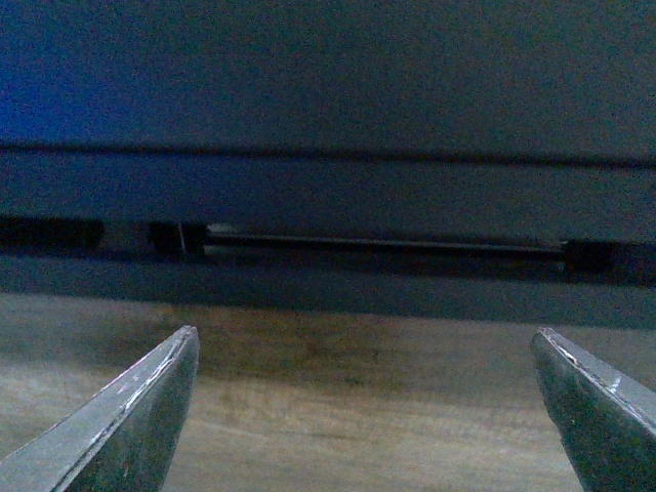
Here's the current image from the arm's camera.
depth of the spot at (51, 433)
Its depth is about 0.07 meters.
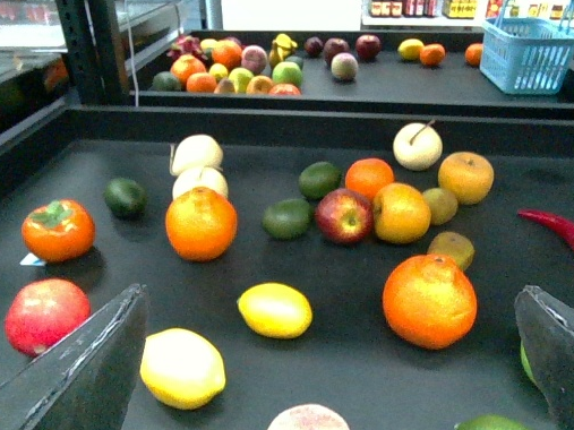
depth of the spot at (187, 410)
Its depth is about 0.44 meters.
